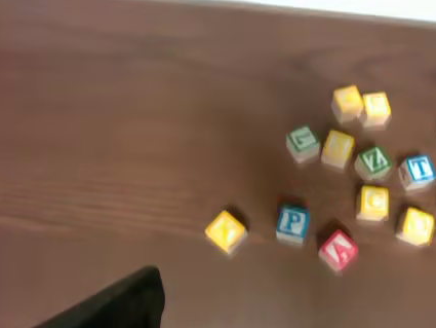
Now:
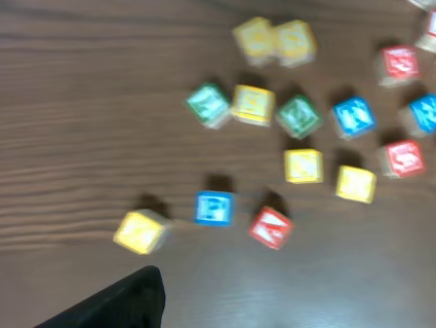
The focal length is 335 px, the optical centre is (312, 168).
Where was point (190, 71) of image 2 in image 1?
[290, 118]
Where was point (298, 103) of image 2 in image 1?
[377, 151]
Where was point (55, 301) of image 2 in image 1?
hidden
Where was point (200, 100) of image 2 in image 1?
[301, 134]
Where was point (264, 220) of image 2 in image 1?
[336, 240]
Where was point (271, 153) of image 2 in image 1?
[344, 191]
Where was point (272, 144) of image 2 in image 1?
[345, 184]
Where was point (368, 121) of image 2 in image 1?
[433, 176]
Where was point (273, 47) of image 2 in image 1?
[361, 109]
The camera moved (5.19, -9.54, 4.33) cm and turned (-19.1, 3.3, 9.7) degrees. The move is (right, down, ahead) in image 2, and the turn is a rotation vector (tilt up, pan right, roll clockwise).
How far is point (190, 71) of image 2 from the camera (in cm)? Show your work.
Same point in image 1: (290, 118)
Lens distortion: small
Corrected for the turn = (290, 118) rotated by (19.1, -3.3, -9.7) degrees = (247, 0)
Parallax in y = 0 − 71 = -71 px
Pixels from centre = 0 − 168 = -168 px
Depth = (focal length × move down − pixels from centre × move ahead) ÷ parallax = (335 × (-9.54) − (-168) × 4.33) ÷ (-71) = (-3195.9 − (-727.44)) ÷ (-71) = -2468.46 ÷ (-71) = 34.8 cm
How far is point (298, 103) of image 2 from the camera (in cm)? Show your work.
Same point in image 1: (377, 151)
Lens distortion: small
Corrected for the turn = (377, 151) rotated by (19.1, -3.3, -9.7) degrees = (348, 24)
Parallax in y = 24 − 103 = -79 px
Pixels from centre = 24 − 168 = -144 px
Depth = (focal length × move down − pixels from centre × move ahead) ÷ parallax = (335 × (-9.54) − (-144) × 4.33) ÷ (-79) = (-3195.9 − (-623.52)) ÷ (-79) = -2572.38 ÷ (-79) = 32.6 cm
